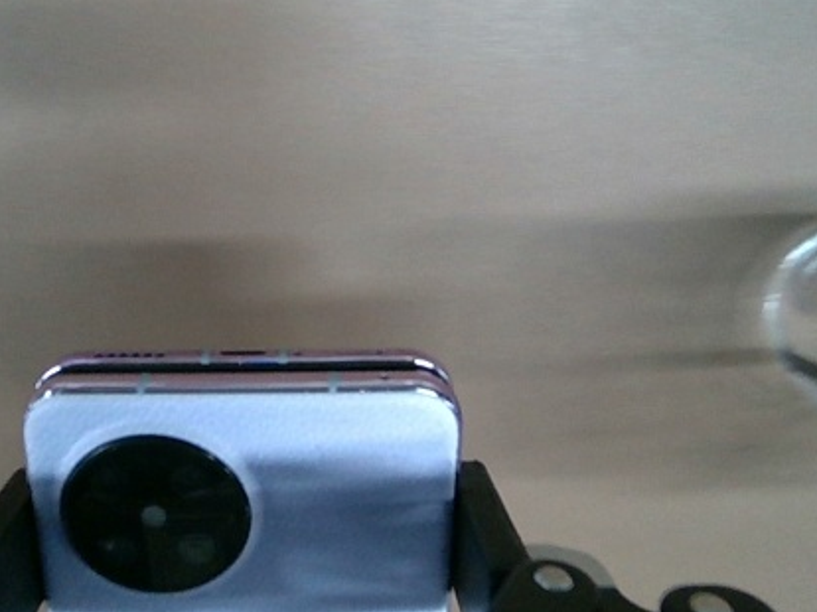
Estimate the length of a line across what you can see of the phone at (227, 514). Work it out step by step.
True size ~ 6.9 cm
Edges: (38, 514), (450, 514)
Size in the image = 450 - 38 = 412 px
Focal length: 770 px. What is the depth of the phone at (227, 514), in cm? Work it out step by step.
Depth = focal length * true size / size in the image = 770 * 6.9 / 412 = 12.9 cm
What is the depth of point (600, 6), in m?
0.214
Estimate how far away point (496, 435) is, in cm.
24.5
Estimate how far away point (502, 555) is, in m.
0.117
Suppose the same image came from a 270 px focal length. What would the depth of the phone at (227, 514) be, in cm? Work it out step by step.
Depth = focal length * true size / size in the image = 270 * 6.9 / 412 = 4.5 cm
